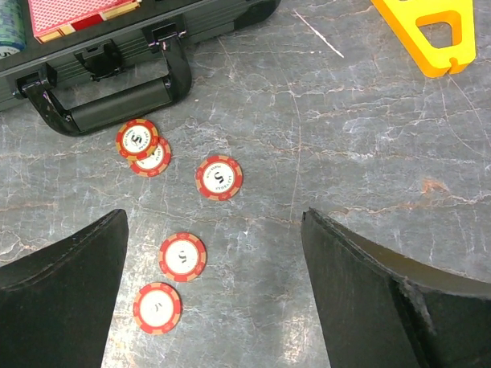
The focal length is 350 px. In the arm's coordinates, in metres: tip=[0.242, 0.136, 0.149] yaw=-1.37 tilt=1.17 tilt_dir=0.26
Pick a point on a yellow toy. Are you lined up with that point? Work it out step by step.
Yellow toy: pixel (445, 6)
Going straight down, the gripper lands at: (240, 244)
Error right in the picture ≈ 0.181 m
Error up in the picture ≈ 0.196 m
Picture right, in the arm's axes = (cos(yaw), sin(yaw)) = (cos(-1.37), sin(-1.37)) = (0.199, -0.980)
Picture up, in the arm's axes = (-sin(yaw), cos(yaw)) = (0.980, 0.199)
Move = error right × picture right + error up × picture up = 0.181 × (0.199, -0.980) + 0.196 × (0.980, 0.199) = (0.228, -0.138) m
Goal = tip + move = (0.242, 0.136) + (0.228, -0.138) = (0.470, -0.002) m
Distance to move = √(0.228² + (-0.138)²) = 0.267 m
Lined up (within 0.02 m)? 0.267 ≥ 0.02, so no
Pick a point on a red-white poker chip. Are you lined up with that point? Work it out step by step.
Red-white poker chip: pixel (182, 255)
Going straight down, the gripper lands at: (240, 244)
Error right in the picture ≈ -0.047 m
Error up in the picture ≈ -0.008 m
Picture right, in the arm's axes = (cos(yaw), sin(yaw)) = (cos(-1.37), sin(-1.37)) = (0.199, -0.980)
Picture up, in the arm's axes = (-sin(yaw), cos(yaw)) = (0.980, 0.199)
Move = error right × picture right + error up × picture up = -0.047 × (0.199, -0.980) + (-0.008) × (0.980, 0.199) = (-0.017, 0.044) m
Goal = tip + move = (0.242, 0.136) + (-0.017, 0.044) = (0.225, 0.180) m
Distance to move = √((-0.017)² + 0.044²) = 0.047 m
Lined up (within 0.02 m)? 0.047 ≥ 0.02, so no
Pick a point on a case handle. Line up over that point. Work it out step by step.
Case handle: pixel (135, 102)
Going straight down, the gripper lands at: (240, 244)
Error right in the picture ≈ -0.089 m
Error up in the picture ≈ 0.122 m
Picture right, in the arm's axes = (cos(yaw), sin(yaw)) = (cos(-1.37), sin(-1.37)) = (0.199, -0.980)
Picture up, in the arm's axes = (-sin(yaw), cos(yaw)) = (0.980, 0.199)
Move = error right × picture right + error up × picture up = -0.089 × (0.199, -0.980) + 0.122 × (0.980, 0.199) = (0.102, 0.111) m
Goal = tip + move = (0.242, 0.136) + (0.102, 0.111) = (0.344, 0.247) m
Distance to move = √(0.102² + 0.111²) = 0.151 m
Lined up before moving (within 0.02 m)? 0.151 ≥ 0.02, so no
